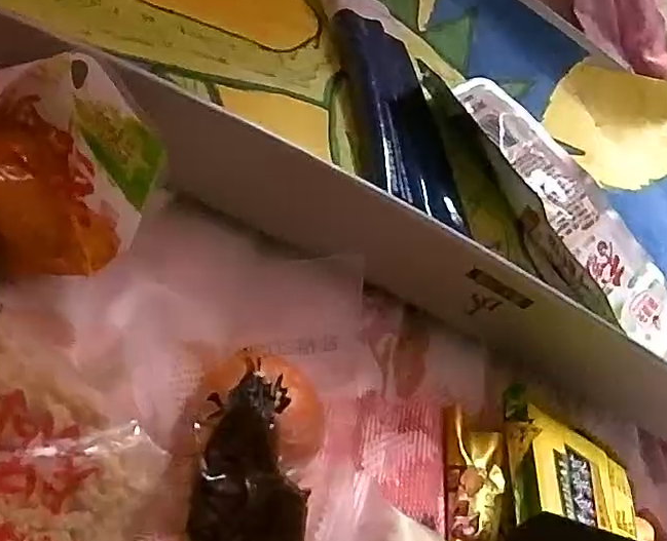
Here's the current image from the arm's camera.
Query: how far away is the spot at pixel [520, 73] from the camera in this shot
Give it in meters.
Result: approximately 0.405 meters
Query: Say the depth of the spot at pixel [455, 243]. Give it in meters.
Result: approximately 0.213 meters
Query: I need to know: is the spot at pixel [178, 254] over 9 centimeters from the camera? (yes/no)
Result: yes
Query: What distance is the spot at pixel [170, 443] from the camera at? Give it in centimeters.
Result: approximately 17.4 centimeters
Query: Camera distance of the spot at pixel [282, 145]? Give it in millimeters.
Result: approximately 195 millimeters
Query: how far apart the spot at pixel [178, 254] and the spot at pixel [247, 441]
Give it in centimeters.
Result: approximately 6.4 centimeters
